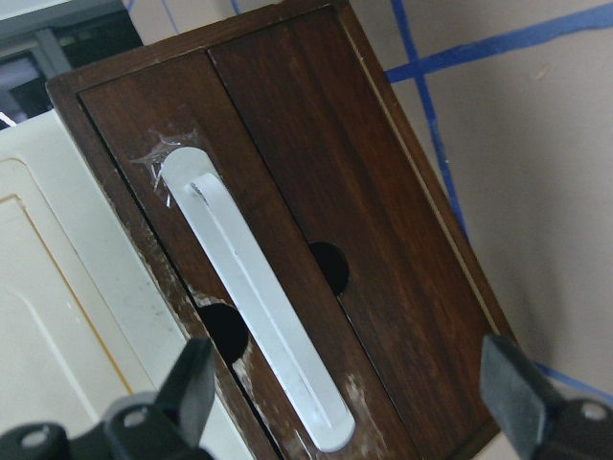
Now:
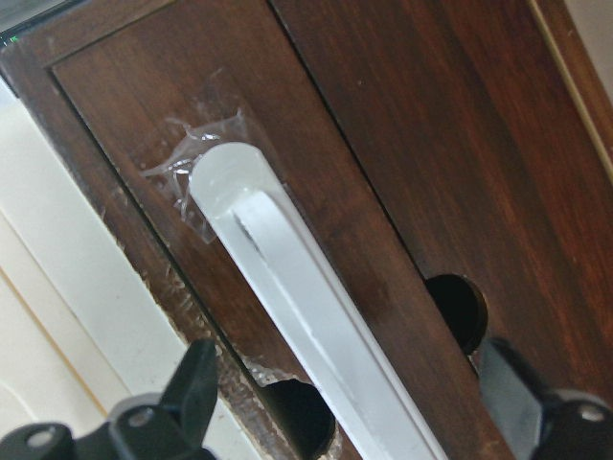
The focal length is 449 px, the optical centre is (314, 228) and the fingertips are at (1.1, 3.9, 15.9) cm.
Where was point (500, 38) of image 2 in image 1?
[354, 103]
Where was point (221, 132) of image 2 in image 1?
[182, 141]
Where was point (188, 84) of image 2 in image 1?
[163, 111]
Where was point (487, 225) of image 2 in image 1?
[348, 213]
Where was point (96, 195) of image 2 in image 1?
[99, 172]
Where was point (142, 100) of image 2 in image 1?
[134, 117]
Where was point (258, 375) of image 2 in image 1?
[197, 298]
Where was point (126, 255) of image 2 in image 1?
[116, 211]
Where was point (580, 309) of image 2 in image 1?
[409, 271]
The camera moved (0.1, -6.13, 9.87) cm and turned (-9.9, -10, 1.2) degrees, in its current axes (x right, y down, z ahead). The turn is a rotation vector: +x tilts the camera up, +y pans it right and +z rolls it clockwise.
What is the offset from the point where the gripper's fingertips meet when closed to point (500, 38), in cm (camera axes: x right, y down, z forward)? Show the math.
In image 1: (354, 103)
Lens distortion: small
With the camera's turn undone = (354, 103) rotated by (9.9, 10, -1.2) degrees = (437, 7)
Disparity in x = 437 - 500 = -63 px
Pixels from centre = 437 - 314 = 123 px
Depth = (focal length * move right - pixels from centre * move ahead) / disparity = (449 * 0.1 - 123 * 9.87) / (-63) = (44.9 - 1214.01) / (-63) = -1169.11 / (-63) = 18.6 cm
Right of the camera = (x - centre x) * depth / focal length = (500 - 314) * 18.6 / 449 = 7.7 cm
Down from the camera = (y - centre y) * depth / focal length = (38 - 228) * 18.6 / 449 = -7.9 cm
Offset = (right, down, depth) - fingertips = (7.7, -7.9, 18.6) - (1.1, 3.9, 15.9) = (6.6, -11.8, 2.7) cm
Would closing now pinch that exact spot? no
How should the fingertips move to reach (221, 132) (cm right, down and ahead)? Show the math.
In image 1: (182, 141)
Lens distortion: small
With the camera's turn undone = (182, 141) rotated by (9.9, 10, -1.2) degrees = (257, 64)
Disparity in y = 64 - 132 = -68 px
Pixels from centre = 64 - 228 = -164 px
Depth = (focal length * move down - pixels from centre * move ahead) / disparity = (449 * (-6.13) - (-164) * 9.87) / (-68) = (-2752.37 - (-1618.68)) / (-68) = -1133.69 / (-68) = 16.7 cm
Right of the camera = (x - centre x) * depth / focal length = (221 - 314) * 16.7 / 449 = -3.5 cm
Down from the camera = (y - centre y) * depth / focal length = (132 - 228) * 16.7 / 449 = -3.6 cm
Offset = (right, down, depth) - fingertips = (-3.5, -3.6, 16.7) - (1.1, 3.9, 15.9) = (-4.6, -7.5, 0.8) cm
Would closing now pinch that exact spot? no
